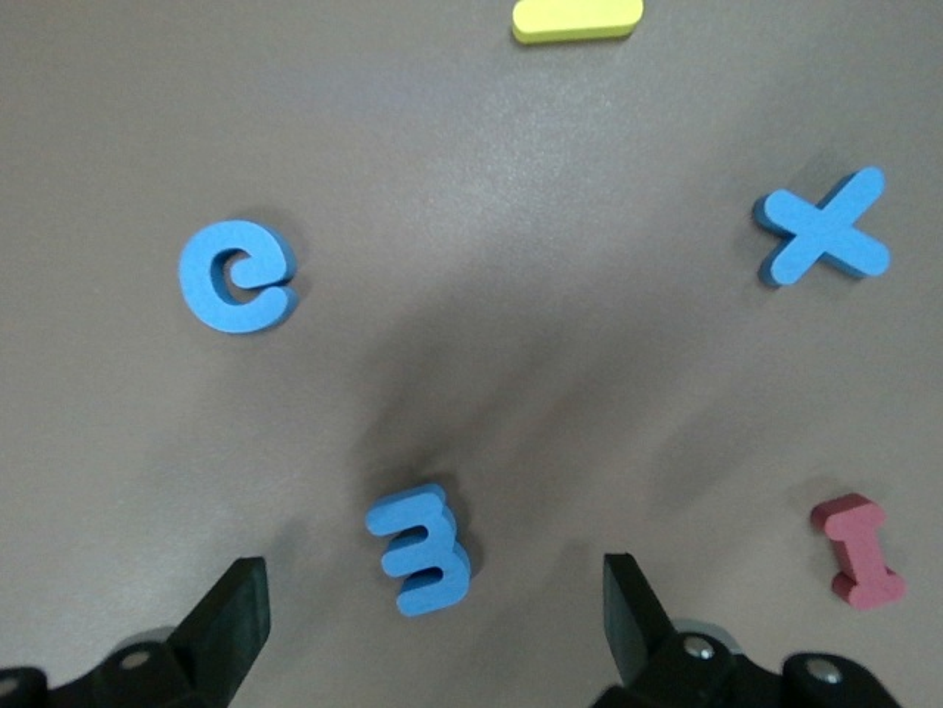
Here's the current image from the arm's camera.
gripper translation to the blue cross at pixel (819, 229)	4.1in to the right; 3.7in up; 0.1in back
